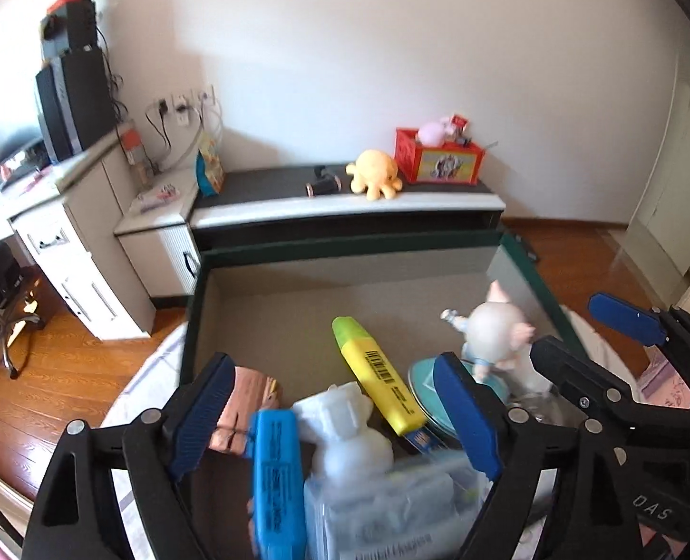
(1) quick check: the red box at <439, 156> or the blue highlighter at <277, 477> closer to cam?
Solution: The blue highlighter
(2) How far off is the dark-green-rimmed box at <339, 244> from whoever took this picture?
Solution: About 233 mm
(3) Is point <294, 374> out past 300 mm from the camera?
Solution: No
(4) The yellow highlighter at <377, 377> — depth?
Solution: About 173 mm
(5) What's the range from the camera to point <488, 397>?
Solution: About 80 mm
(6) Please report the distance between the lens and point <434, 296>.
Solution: About 264 mm
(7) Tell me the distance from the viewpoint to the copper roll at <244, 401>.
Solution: About 146 mm
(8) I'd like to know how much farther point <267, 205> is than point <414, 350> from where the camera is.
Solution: About 693 mm
